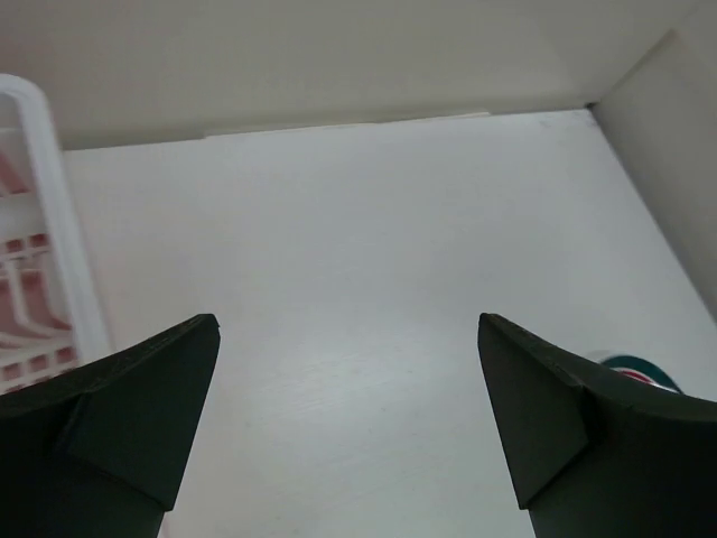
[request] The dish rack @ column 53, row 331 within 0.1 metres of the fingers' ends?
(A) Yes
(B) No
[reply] B
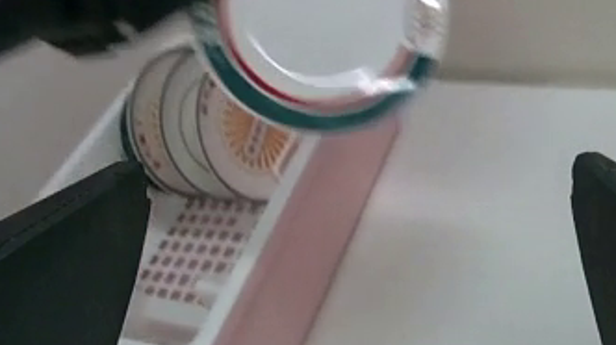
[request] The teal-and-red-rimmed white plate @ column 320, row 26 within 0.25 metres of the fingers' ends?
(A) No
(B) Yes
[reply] A
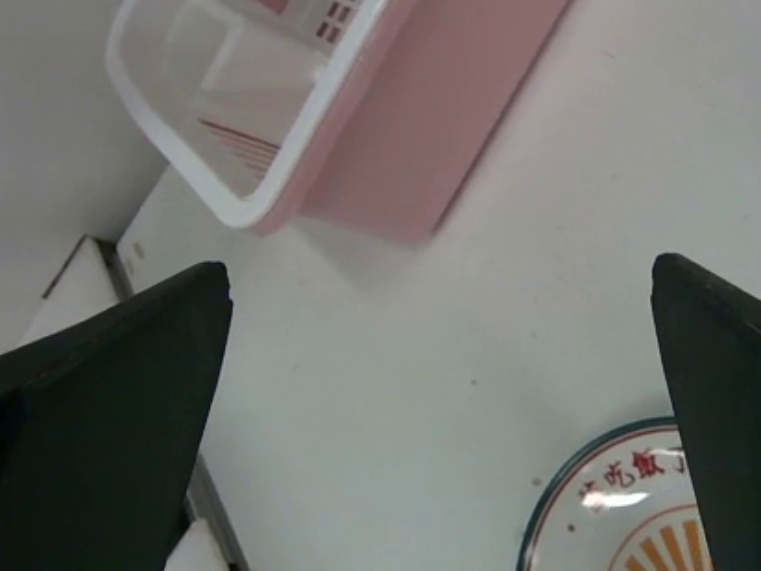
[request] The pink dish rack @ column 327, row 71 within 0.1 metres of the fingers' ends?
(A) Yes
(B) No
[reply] B
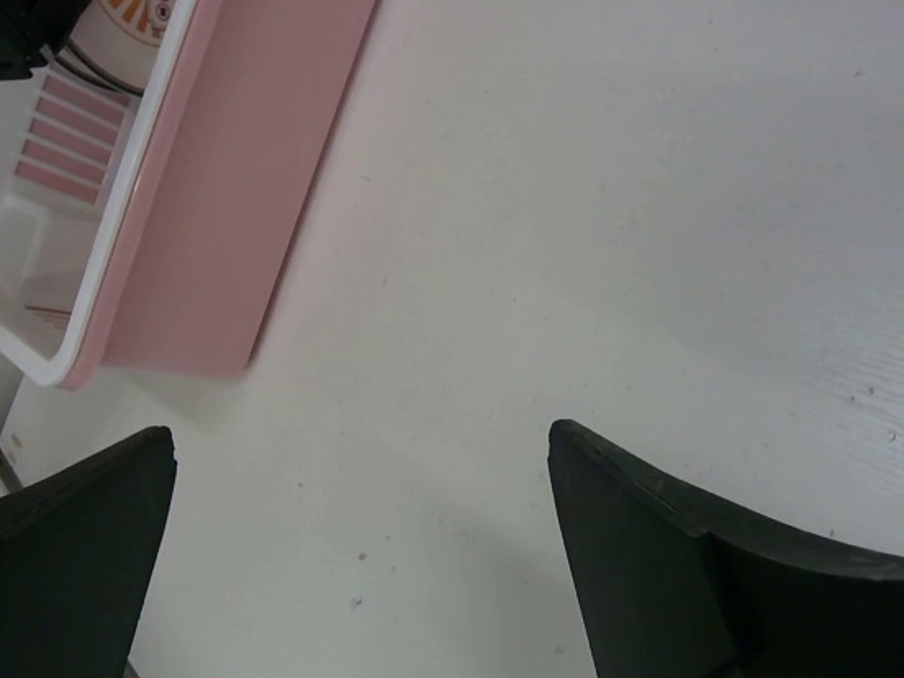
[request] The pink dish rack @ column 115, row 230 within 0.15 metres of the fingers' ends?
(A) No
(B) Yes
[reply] A
